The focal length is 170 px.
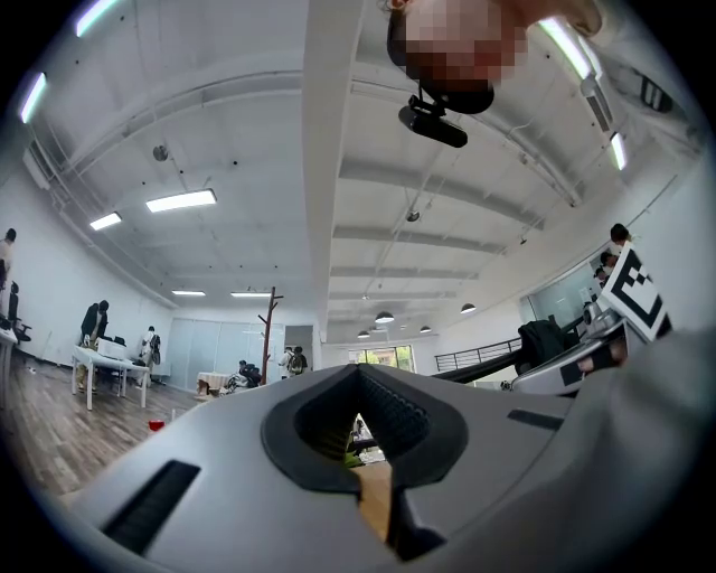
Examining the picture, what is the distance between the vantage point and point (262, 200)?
2.70 m

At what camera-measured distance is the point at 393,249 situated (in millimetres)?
4387

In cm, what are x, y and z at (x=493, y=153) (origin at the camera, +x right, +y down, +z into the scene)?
(226.7, -217.5, 194.0)

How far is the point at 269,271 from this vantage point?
4.82 meters

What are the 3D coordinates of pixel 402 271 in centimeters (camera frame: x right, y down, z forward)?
(144.2, -40.8, 541.2)

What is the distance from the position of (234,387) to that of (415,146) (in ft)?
12.20

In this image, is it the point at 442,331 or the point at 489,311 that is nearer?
the point at 489,311

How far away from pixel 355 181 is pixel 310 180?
1.78 m

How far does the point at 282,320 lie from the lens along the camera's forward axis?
5.31 meters

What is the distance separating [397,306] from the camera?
722.1 centimetres

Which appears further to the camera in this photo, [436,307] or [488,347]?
[436,307]

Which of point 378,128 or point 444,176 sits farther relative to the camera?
point 444,176

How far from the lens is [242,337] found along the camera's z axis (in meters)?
4.72

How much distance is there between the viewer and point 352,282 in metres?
5.70

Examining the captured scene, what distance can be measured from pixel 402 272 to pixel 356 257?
5.559 ft

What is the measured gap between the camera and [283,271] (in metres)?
4.89

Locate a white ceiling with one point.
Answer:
[224, 123]

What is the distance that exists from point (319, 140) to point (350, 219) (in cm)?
280.0
